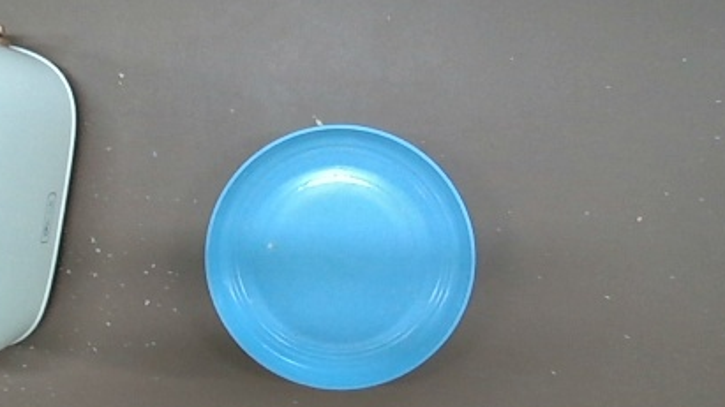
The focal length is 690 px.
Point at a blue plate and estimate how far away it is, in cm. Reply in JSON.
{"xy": [337, 233], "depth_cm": 51.5}
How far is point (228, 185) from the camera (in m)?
0.496
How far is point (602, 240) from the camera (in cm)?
51.3
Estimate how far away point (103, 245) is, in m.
0.534
